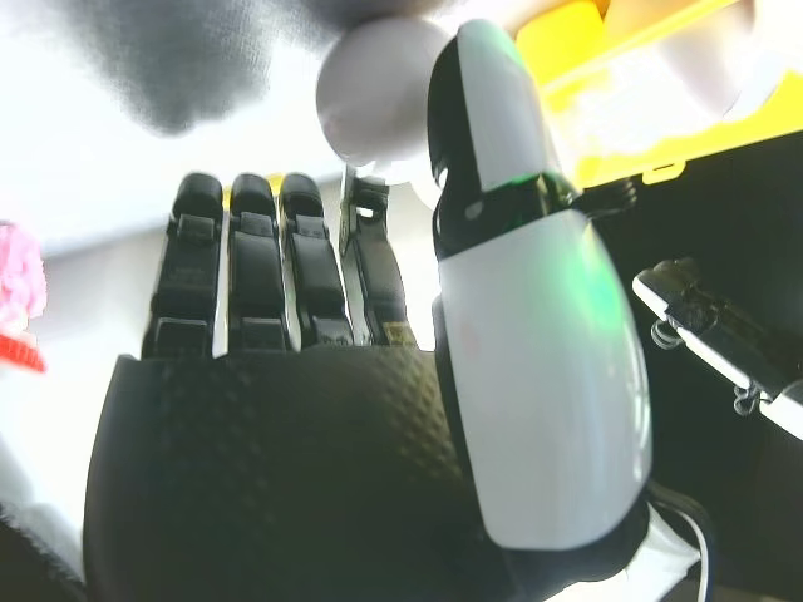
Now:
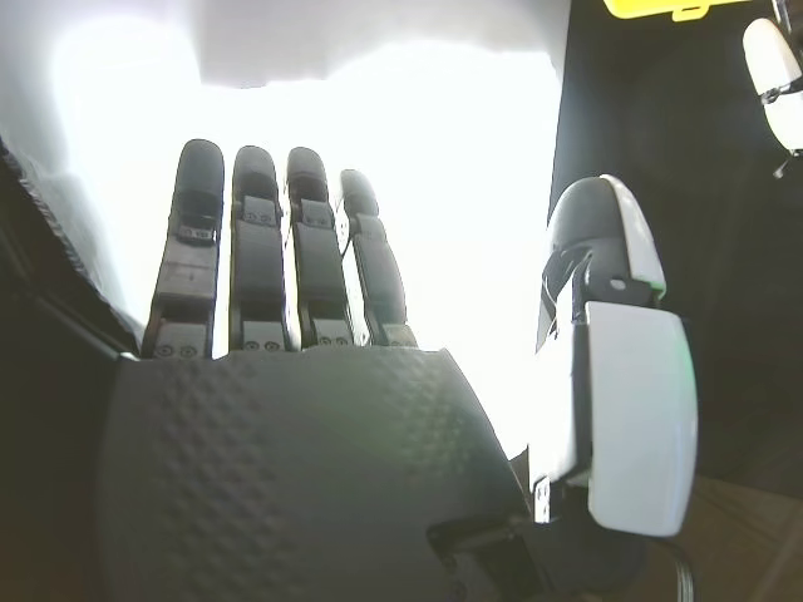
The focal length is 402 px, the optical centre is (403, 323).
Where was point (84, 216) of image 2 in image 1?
[67, 533]
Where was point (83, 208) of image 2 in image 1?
[64, 527]
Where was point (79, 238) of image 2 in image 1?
[67, 553]
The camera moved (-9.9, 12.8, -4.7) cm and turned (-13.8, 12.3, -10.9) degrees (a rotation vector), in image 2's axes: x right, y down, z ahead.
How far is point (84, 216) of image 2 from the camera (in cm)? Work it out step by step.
In image 1: (67, 533)
Lens distortion: too large to triangulate
Depth: about 31.1 cm
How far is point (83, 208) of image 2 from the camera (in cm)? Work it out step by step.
In image 1: (64, 527)
Lens distortion: too large to triangulate
Depth: about 30.8 cm
